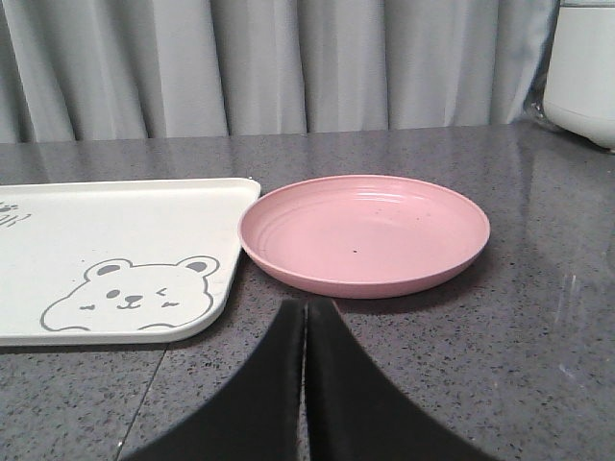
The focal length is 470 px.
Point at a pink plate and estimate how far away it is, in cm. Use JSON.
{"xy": [365, 230], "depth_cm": 41.0}
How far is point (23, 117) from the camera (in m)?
0.788
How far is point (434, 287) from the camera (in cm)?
33.6
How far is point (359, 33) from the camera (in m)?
0.696
